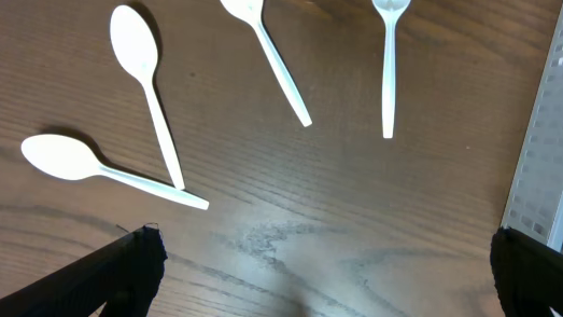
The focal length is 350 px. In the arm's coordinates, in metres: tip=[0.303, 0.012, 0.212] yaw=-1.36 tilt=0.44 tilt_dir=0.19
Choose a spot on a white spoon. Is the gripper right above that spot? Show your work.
White spoon: at (56, 153)
Spot straight below the gripper: (320, 157)
Error right in the image ≈ -0.237 m
Error up in the image ≈ 0.001 m
Image right, in the arm's axes = (cos(yaw), sin(yaw)) = (cos(-1.36), sin(-1.36)) = (0.209, -0.978)
Image up, in the arm's axes = (-sin(yaw), cos(yaw)) = (0.978, 0.209)
Move = error right × image right + error up × image up = -0.237 × (0.209, -0.978) + 0.001 × (0.978, 0.209) = (-0.049, 0.232) m
Goal = tip + move = (0.303, 0.012) + (-0.049, 0.232) = (0.254, 0.244) m
Length of the move = √((-0.049)² + 0.232²) = 0.237 m
Lined up (within 0.02 m)? 0.237 ≥ 0.02, so no
